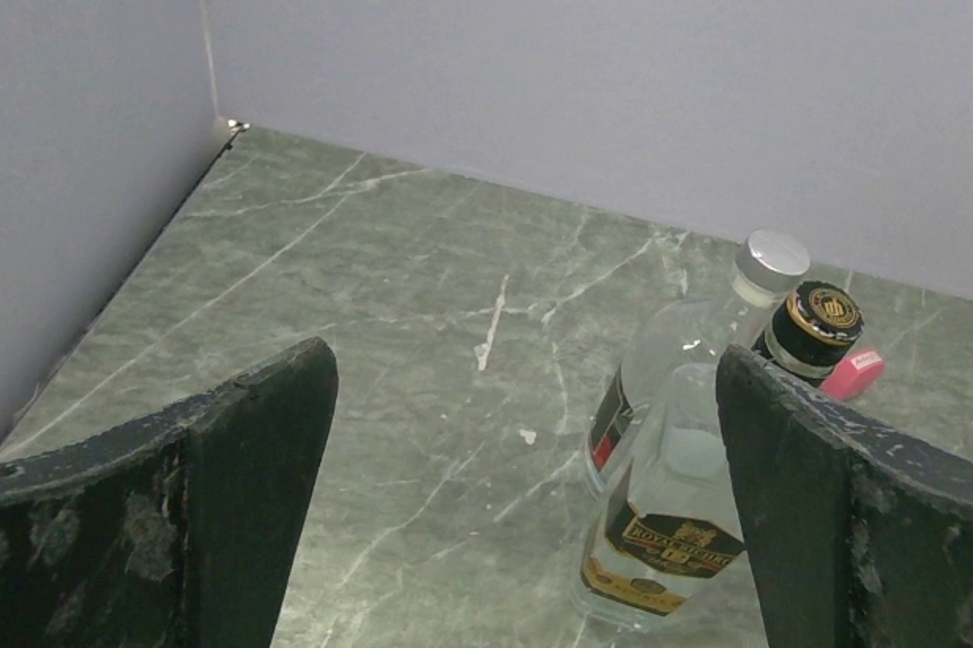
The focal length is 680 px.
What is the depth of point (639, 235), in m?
0.67
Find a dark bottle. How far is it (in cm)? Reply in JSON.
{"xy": [811, 333], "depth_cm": 24.1}
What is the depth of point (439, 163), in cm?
68.4
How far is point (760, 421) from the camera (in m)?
0.12
